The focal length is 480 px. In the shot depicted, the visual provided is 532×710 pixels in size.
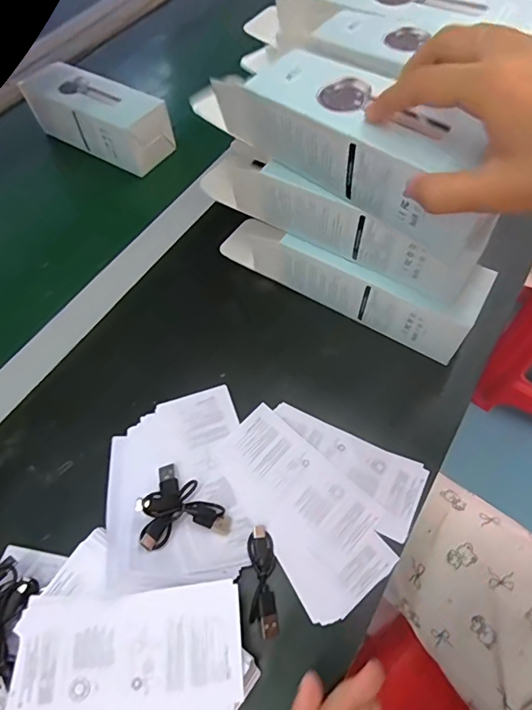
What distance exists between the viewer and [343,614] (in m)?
0.30

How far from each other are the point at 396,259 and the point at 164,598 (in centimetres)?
26.6

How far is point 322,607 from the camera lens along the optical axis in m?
0.30

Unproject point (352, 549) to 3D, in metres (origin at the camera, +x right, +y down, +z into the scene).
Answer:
(0.058, 0.131, 0.320)

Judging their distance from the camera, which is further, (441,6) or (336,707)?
(441,6)

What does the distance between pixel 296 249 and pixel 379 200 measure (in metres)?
0.10

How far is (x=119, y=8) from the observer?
29.07 inches

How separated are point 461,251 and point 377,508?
0.18 metres

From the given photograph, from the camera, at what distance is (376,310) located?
1.266 feet

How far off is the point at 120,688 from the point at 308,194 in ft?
1.05

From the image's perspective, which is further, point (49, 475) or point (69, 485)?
point (69, 485)

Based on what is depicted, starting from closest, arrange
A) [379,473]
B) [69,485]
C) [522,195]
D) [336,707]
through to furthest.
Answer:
1. [522,195]
2. [336,707]
3. [379,473]
4. [69,485]

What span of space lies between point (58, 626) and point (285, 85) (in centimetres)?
34.2

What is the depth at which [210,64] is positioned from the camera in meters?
0.62

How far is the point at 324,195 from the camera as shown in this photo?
0.33m

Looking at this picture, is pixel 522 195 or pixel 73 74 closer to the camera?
pixel 522 195

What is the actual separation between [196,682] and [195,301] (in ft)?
0.95

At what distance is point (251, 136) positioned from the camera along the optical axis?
0.34 meters

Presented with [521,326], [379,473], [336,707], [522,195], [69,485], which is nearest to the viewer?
[522,195]

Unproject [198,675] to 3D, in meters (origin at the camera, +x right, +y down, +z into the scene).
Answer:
(-0.036, 0.170, 0.252)

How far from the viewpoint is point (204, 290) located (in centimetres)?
43.5

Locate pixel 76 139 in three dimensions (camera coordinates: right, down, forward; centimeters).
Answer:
(-21.8, -24.8, 54.6)

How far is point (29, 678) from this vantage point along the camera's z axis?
25.4cm
